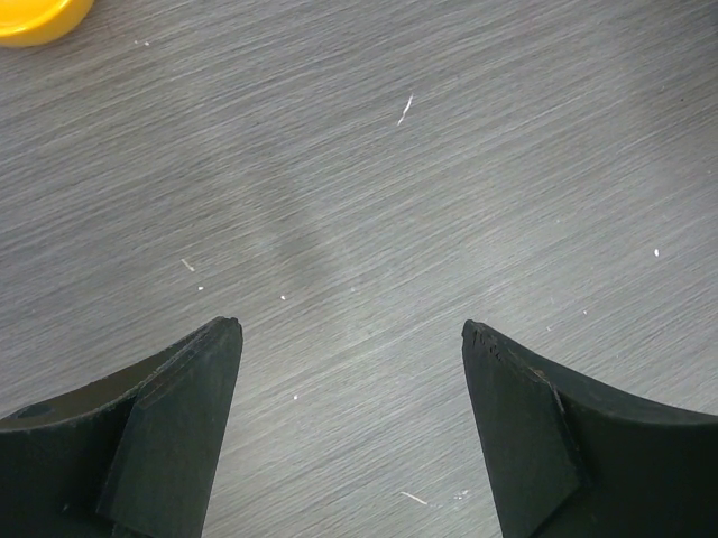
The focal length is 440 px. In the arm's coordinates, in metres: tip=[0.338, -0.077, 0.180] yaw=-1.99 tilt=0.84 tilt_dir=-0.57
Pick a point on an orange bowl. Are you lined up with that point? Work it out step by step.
Orange bowl: pixel (30, 22)
Where the gripper would land if lowered vertically: (314, 286)
Error right in the image: about -0.146 m
Error up in the image: about 0.139 m
Image right, in the arm's axes = (cos(yaw), sin(yaw)) = (cos(-1.99), sin(-1.99)) = (-0.407, -0.913)
Image up, in the arm's axes = (-sin(yaw), cos(yaw)) = (0.913, -0.407)
Move = error right * image right + error up * image up = -0.146 * (-0.407, -0.913) + 0.139 * (0.913, -0.407) = (0.186, 0.077) m
Goal = tip + move = (0.338, -0.077) + (0.186, 0.077) = (0.524, 0.000) m
Length of the move = sqrt(0.186^2 + 0.077^2) = 0.201 m
Lined up (within 0.02 m)? 0.201 >= 0.02, so no
